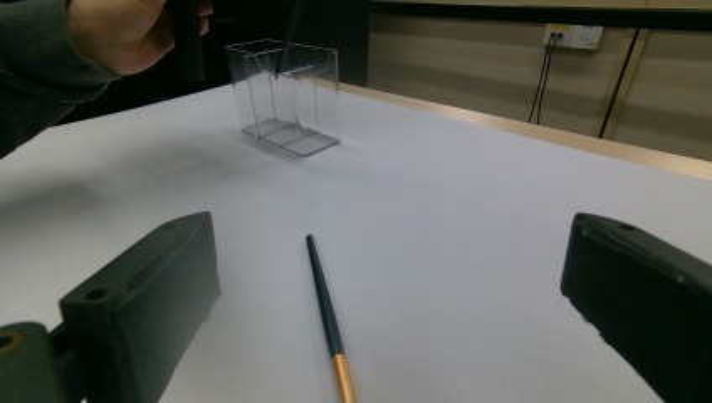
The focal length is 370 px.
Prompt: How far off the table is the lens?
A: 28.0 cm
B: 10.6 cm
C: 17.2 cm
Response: C

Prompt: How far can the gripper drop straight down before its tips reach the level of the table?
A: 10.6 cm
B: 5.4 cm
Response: A

